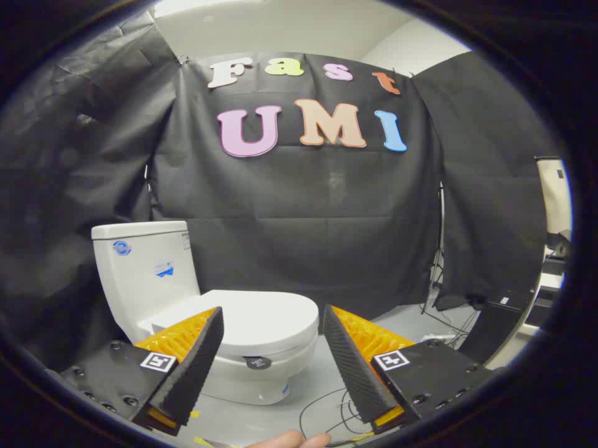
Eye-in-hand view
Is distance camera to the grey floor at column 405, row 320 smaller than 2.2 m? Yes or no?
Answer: yes
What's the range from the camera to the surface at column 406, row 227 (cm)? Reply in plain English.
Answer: The depth of the surface at column 406, row 227 is 95.5 cm.
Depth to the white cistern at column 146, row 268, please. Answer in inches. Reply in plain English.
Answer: The white cistern at column 146, row 268 is at a depth of 17.6 in.
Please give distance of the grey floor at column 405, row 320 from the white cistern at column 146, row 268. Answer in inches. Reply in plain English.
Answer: As the crow flies, the grey floor at column 405, row 320 to the white cistern at column 146, row 268 is 49.2 in.
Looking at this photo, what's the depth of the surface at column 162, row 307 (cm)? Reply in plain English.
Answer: The surface at column 162, row 307 lies at roughly 46.5 cm from the camera.
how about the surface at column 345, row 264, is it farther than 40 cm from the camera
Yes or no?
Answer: yes
